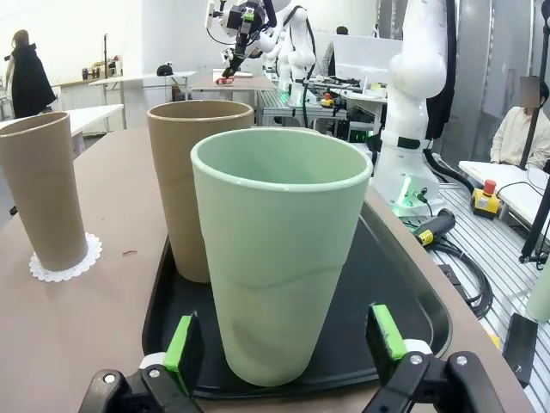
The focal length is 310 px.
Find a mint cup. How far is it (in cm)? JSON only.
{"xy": [279, 259], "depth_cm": 12.9}
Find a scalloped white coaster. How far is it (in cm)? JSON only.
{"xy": [67, 275], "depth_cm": 27.4}
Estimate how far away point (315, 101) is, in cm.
220.8
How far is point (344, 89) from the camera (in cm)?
234.9
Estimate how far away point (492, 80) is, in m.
2.628
